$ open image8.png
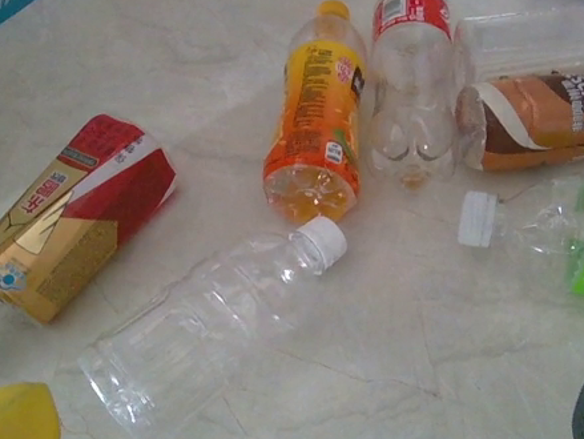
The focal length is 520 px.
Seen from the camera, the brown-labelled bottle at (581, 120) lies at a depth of 12.3 inches.
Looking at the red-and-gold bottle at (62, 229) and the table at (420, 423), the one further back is the red-and-gold bottle.
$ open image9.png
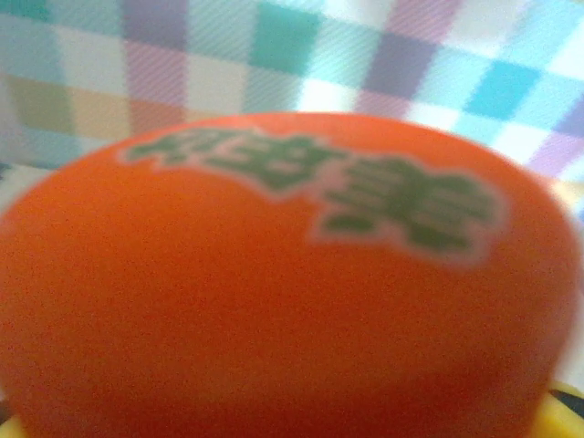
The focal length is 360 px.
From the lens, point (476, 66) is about 20.9 inches away.
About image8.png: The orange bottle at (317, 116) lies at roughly 13.4 inches from the camera.
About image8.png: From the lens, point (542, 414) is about 10.5 inches away.
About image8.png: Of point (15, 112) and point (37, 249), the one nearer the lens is point (37, 249).
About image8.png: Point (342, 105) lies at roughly 13.9 inches from the camera.
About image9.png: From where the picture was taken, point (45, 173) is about 24.8 inches away.
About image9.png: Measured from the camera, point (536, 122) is 23.6 inches away.
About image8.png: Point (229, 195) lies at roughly 15.6 inches from the camera.
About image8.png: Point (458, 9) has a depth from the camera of 18.7 inches.
